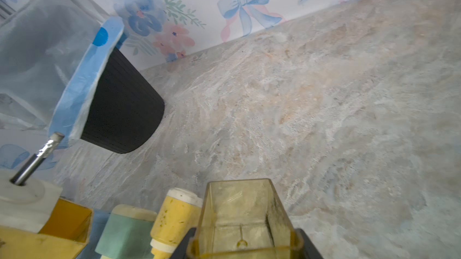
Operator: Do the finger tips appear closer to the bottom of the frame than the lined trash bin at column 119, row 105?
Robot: yes
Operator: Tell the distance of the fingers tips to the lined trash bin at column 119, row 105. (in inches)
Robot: around 16.3 in
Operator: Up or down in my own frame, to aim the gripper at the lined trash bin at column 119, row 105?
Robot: down
